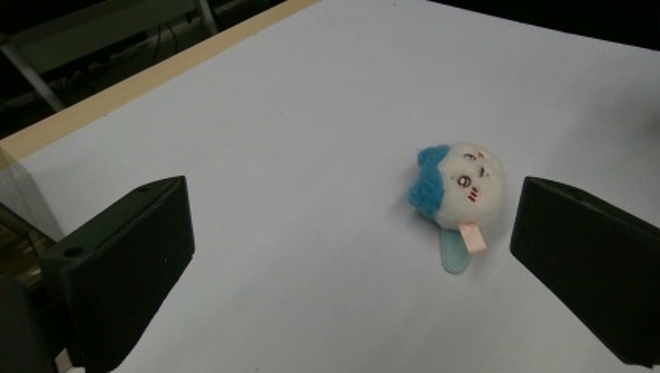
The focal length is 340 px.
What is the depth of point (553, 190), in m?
0.08
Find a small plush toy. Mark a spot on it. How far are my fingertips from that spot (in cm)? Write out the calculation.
Where the fingertips would meet: at (360, 205), depth ≈ 11.2 cm
Small plush toy: at (456, 190), depth ≈ 19.8 cm
Forward = object depth - fingertip depth = 19.8 - 11.2 = 8.6 cm
Right of the fingertips ≈ 6.5 cm
Down from the fingertips ≈ -0.4 cm
Total distance = √(forward² + right² + down²) = √(8.6² + 6.5² + (-0.4)²) = 10.8 cm
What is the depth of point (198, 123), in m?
0.31
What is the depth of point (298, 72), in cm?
35.4
